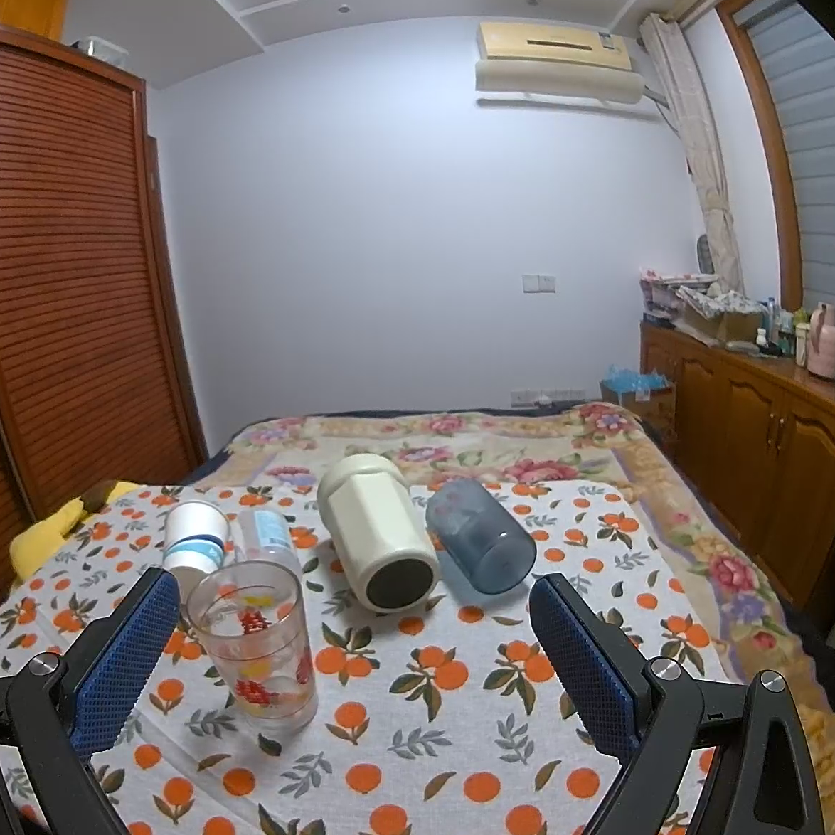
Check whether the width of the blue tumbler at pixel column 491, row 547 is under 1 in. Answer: no
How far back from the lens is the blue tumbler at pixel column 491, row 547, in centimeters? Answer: From the lens, the blue tumbler at pixel column 491, row 547 is about 32 cm away.
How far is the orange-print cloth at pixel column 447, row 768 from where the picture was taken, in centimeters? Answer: The z-distance from the camera to the orange-print cloth at pixel column 447, row 768 is 21 cm.
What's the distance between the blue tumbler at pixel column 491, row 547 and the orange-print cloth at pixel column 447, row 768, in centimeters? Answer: Taking depth into account, the blue tumbler at pixel column 491, row 547 and the orange-print cloth at pixel column 447, row 768 are 17 cm apart.
